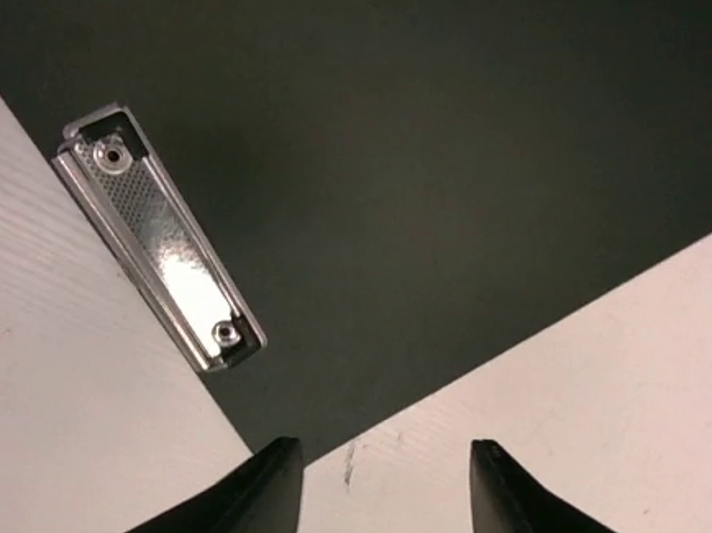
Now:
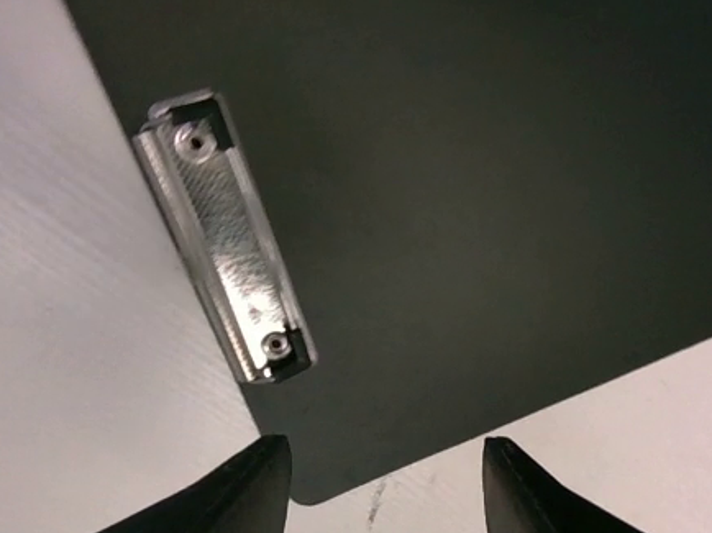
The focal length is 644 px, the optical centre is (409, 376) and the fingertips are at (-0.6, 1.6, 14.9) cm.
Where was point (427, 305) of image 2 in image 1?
[364, 275]
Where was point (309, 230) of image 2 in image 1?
[235, 221]
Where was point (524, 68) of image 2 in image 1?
[420, 35]
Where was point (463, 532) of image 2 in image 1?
[436, 481]
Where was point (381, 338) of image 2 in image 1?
[325, 312]
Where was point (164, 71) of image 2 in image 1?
[70, 96]
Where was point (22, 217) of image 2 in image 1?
out of view
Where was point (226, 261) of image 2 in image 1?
[163, 261]
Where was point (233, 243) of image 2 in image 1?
[167, 244]
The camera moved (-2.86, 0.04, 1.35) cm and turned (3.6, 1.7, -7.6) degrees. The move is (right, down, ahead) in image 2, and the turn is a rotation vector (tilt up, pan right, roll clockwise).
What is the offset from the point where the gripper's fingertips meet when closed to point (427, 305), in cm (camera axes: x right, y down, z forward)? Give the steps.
Match in image 1: (364, 275)
Lens distortion: small
Without the rotation = (364, 275) rotated by (-3.6, -1.7, 7.6) degrees = (356, 310)
Shift in x = 356 - 427 = -71 px
Pixels from centre = 356 - 409 = -53 px
Depth = (focal length * move right - pixels from centre * move ahead) / shift = (644 * (-2.86) - (-53) * 1.35) / (-71) = (-1841.84 - (-71.55)) / (-71) = -1770.29 / (-71) = 24.9 cm
Right of the camera = (x - centre x) * depth / focal length = (427 - 409) * 24.9 / 644 = 0.7 cm
Down from the camera = (y - centre y) * depth / focal length = (305 - 376) * 24.9 / 644 = -2.7 cm
From the fingertips = (right, down, depth) - fingertips = (0.7, -2.7, 24.9) - (-0.6, 1.6, 14.9) = (1.3, -4.3, 10.0) cm
If I closed now, would that point be between the fingertips? no
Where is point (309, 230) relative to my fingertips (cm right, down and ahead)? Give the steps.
Match in image 1: (235, 221)
Lens distortion: small
Without the rotation = (235, 221) rotated by (-3.6, -1.7, 7.6) degrees = (236, 239)
Shift in x = 236 - 309 = -73 px
Pixels from centre = 236 - 409 = -173 px
Depth = (focal length * move right - pixels from centre * move ahead) / shift = (644 * (-2.86) - (-173) * 1.35) / (-73) = (-1841.84 - (-233.55)) / (-73) = -1608.29 / (-73) = 22.0 cm
Right of the camera = (x - centre x) * depth / focal length = (309 - 409) * 22.0 / 644 = -3.4 cm
Down from the camera = (y - centre y) * depth / focal length = (230 - 376) * 22.0 / 644 = -5.0 cm
From the fingertips = (right, down, depth) - fingertips = (-3.4, -5.0, 22.0) - (-0.6, 1.6, 14.9) = (-2.8, -6.6, 7.1) cm
If I closed now, would that point be between the fingertips? no
